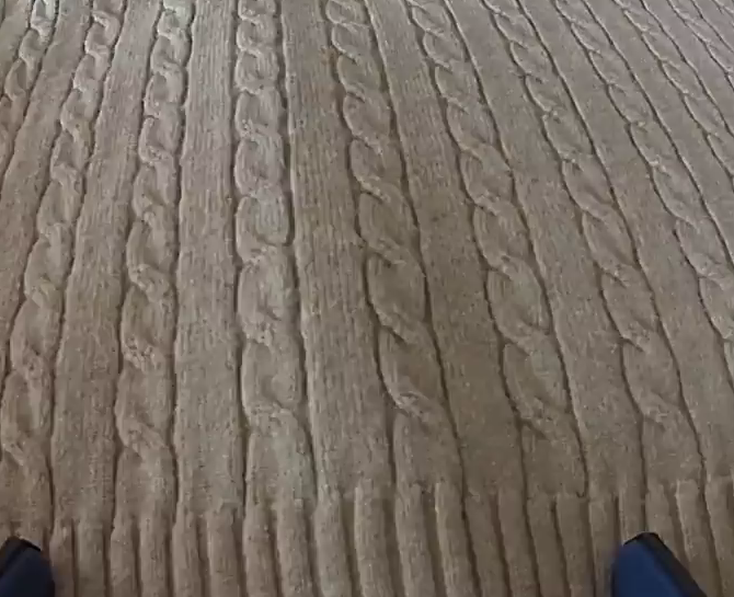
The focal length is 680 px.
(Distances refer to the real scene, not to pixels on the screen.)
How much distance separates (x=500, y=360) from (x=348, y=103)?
7.9 centimetres

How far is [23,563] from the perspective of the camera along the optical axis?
92mm

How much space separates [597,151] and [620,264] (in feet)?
0.123

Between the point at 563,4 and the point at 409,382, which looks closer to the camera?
the point at 409,382

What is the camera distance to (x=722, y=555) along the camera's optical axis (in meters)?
0.108

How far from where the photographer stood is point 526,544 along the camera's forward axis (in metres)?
0.109

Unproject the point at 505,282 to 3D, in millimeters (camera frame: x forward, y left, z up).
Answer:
(139, -29, 4)

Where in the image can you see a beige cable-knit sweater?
(339,216)

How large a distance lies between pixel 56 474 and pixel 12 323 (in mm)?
36

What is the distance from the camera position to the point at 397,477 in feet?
0.374

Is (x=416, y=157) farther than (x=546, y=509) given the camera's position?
Yes

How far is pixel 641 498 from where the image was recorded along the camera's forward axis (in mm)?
114

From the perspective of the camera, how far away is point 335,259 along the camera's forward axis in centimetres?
13.9

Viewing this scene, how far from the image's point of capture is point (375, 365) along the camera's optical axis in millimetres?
126

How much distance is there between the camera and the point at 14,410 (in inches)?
4.58

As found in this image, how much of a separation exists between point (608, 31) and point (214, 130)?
0.443 ft

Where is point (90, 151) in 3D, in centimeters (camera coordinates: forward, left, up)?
(15.7, 6.9, 3.8)

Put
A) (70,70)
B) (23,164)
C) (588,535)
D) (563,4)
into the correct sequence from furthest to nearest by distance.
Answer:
(563,4)
(70,70)
(23,164)
(588,535)
